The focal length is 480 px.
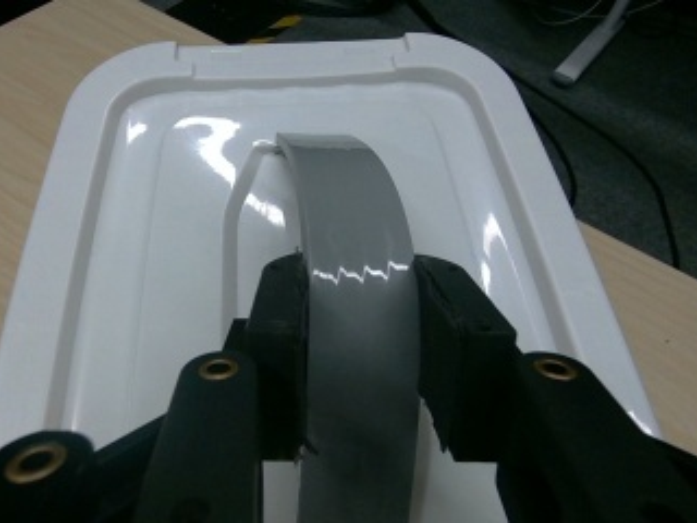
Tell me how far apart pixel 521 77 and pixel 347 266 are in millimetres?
1591

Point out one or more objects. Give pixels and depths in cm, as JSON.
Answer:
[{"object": "white lid", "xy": [142, 219], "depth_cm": 17.8}]

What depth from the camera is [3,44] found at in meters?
0.437

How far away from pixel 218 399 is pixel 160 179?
14.4 cm

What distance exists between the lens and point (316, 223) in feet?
0.351

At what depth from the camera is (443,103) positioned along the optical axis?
20.4 cm

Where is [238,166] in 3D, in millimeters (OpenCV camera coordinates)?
(-44, -38, 186)

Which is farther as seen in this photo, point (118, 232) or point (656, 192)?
point (656, 192)

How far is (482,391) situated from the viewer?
0.079 metres

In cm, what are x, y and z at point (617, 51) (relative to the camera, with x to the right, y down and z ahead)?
(87.8, -68.9, 159.6)

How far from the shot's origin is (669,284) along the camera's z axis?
358mm

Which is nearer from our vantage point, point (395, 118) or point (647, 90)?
point (395, 118)

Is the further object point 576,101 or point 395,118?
point 576,101

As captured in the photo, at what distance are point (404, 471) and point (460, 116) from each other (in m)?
0.153

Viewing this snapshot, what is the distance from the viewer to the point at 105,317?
0.159 meters

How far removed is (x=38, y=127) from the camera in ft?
1.262

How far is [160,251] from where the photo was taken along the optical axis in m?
0.172

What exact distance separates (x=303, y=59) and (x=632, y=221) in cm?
124.4
